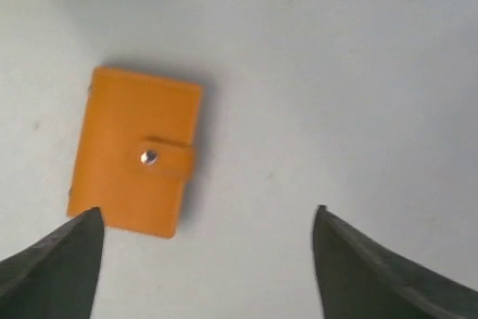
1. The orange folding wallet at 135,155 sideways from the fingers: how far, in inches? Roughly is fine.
2 in to the left
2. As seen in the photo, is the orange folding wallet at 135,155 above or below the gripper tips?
above
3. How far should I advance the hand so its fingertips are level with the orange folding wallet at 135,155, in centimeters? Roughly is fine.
about 12 cm
